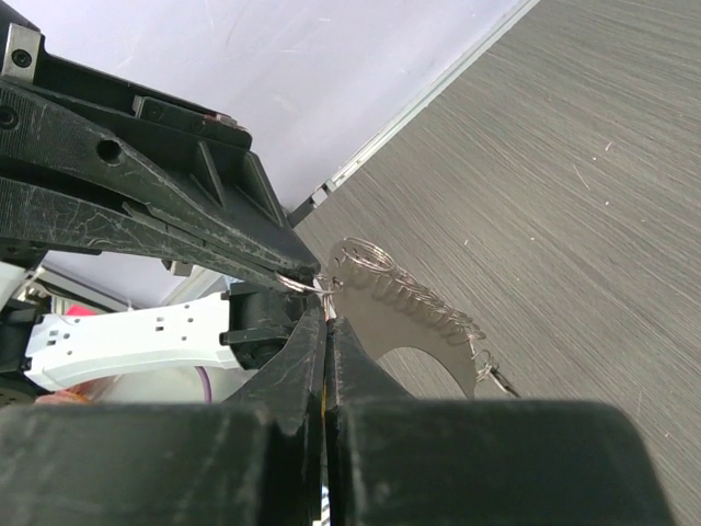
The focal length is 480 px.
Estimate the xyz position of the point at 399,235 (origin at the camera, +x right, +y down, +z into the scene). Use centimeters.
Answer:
(5.8, -3.4, 57.7)

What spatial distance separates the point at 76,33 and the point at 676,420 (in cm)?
67.7

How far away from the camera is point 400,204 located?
60.1cm

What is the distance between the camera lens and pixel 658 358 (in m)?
0.373

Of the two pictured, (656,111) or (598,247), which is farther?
(656,111)

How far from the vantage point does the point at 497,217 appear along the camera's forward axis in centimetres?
51.3

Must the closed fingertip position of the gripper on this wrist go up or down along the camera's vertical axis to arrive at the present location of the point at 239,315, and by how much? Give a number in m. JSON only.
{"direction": "down", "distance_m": 0.028}

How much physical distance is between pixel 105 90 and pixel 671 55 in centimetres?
53.8

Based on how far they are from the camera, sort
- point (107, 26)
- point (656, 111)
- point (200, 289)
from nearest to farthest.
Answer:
point (656, 111), point (107, 26), point (200, 289)

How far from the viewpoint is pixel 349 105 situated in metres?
0.713

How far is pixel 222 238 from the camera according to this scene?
0.159 m

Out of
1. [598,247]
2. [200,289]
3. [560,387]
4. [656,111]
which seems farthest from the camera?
[200,289]

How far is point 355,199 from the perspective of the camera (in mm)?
649

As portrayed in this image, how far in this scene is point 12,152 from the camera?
151mm

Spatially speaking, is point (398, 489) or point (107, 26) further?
point (107, 26)

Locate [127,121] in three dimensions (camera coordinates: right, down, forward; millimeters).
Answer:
(-84, -53, 175)

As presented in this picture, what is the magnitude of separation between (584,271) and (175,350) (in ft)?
1.242

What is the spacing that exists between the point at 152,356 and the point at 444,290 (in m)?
0.298

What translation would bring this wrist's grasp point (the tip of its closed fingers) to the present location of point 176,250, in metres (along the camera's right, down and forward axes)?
(-0.053, -0.024, 0.014)

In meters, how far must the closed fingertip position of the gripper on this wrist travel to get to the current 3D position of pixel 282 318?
0.294

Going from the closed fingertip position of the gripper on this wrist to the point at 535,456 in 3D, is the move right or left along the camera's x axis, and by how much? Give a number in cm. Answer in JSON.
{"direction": "right", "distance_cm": 2.0}

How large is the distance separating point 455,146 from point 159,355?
41.6 centimetres

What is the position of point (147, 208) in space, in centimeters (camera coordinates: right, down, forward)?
(-7.2, -1.9, 16.5)

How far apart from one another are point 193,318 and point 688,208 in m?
0.449

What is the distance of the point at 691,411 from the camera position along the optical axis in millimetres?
346

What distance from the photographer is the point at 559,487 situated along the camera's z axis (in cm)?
3.1

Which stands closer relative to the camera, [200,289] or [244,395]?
[244,395]
